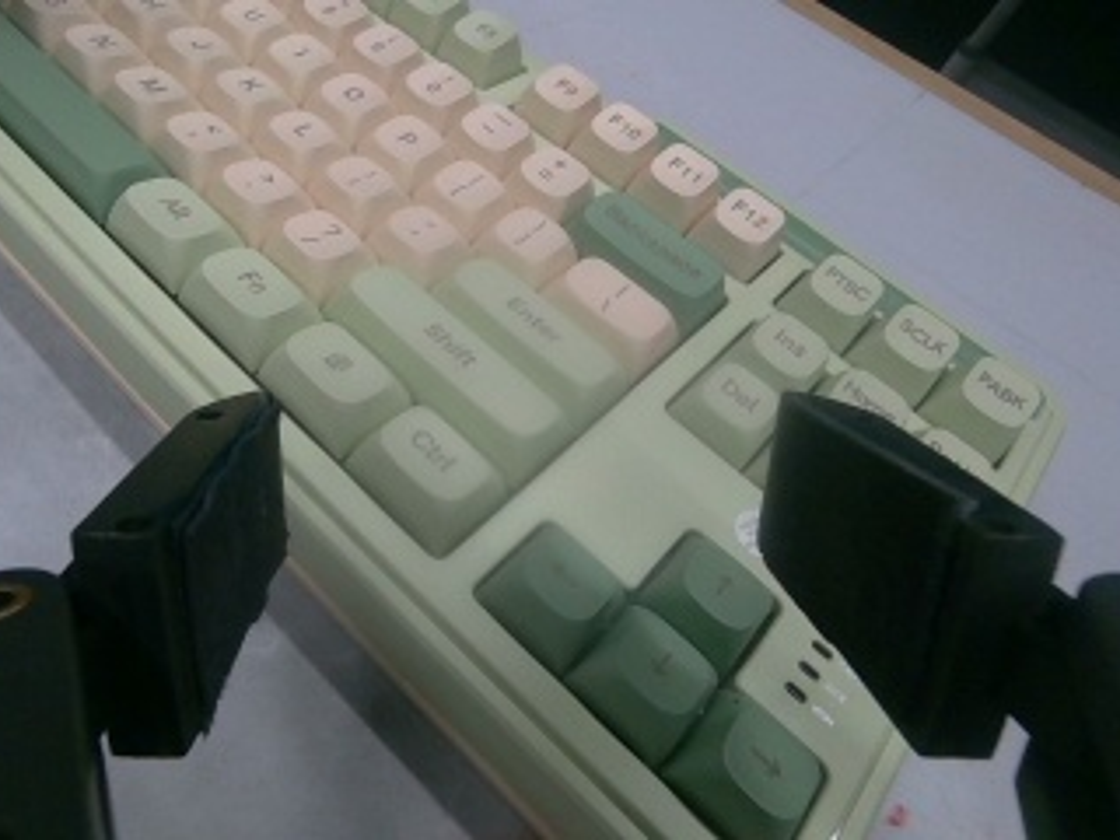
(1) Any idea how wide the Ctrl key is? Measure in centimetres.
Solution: 2.2
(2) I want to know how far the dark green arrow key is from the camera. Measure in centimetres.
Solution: 11.4
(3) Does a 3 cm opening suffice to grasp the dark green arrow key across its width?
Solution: yes
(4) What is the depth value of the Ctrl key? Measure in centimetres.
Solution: 12.5
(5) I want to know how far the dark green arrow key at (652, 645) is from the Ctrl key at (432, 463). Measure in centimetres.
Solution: 4.4
